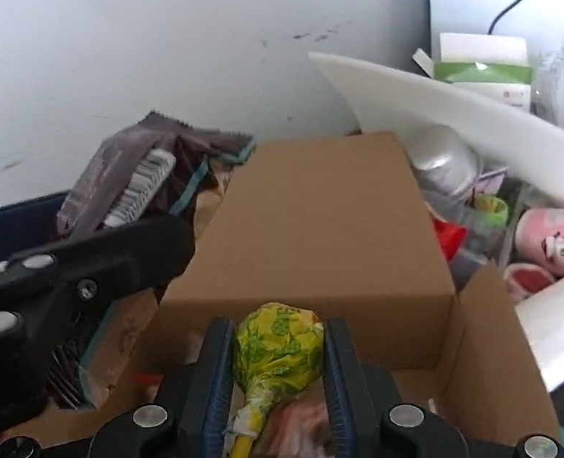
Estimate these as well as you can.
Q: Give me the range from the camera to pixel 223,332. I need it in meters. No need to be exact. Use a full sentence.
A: Pixel 223,332 sits 0.11 meters from the camera.
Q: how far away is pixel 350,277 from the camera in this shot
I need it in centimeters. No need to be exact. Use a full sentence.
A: Seen from the camera, pixel 350,277 lies at a depth of 31 centimeters.
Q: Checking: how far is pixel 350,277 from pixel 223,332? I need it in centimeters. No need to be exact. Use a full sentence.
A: As the crow flies, pixel 350,277 to pixel 223,332 is 21 centimeters.
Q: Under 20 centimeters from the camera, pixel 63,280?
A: yes
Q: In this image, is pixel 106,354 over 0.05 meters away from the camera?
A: yes
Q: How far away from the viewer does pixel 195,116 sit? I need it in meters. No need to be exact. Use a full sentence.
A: Pixel 195,116 is at a depth of 0.52 meters.
